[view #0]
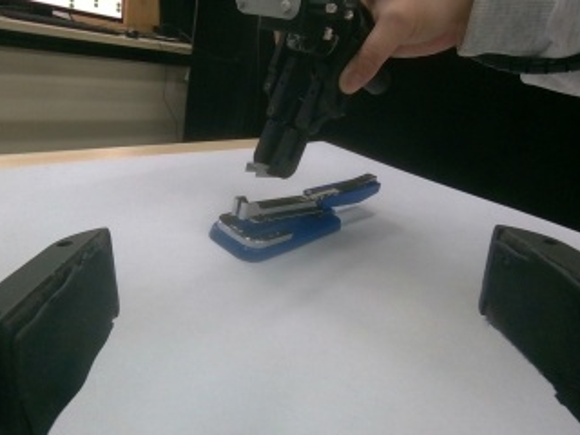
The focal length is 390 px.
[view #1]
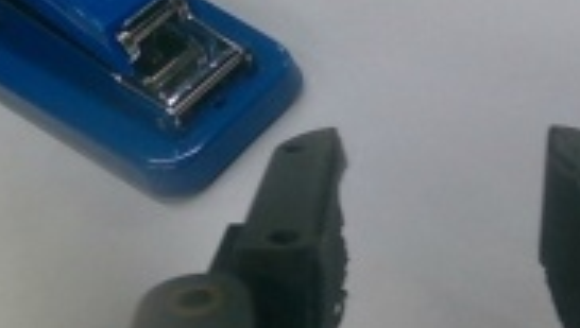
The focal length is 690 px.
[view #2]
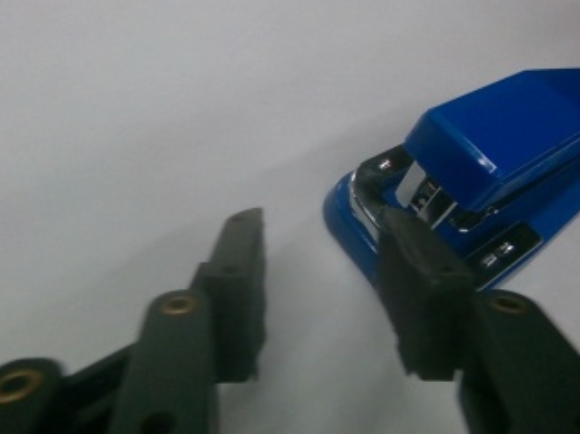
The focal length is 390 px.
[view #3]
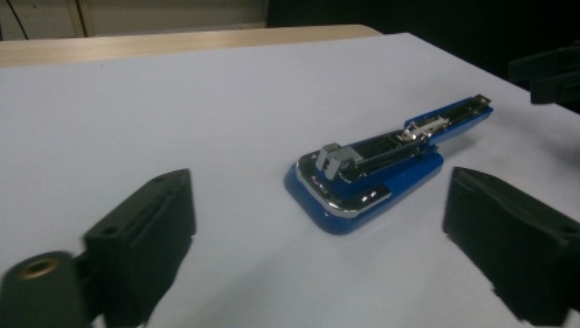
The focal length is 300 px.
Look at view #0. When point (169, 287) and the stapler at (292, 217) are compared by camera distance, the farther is the stapler at (292, 217).
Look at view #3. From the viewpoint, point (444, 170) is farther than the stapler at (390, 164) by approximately 5.1 cm.
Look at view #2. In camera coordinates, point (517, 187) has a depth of 10.6 cm.
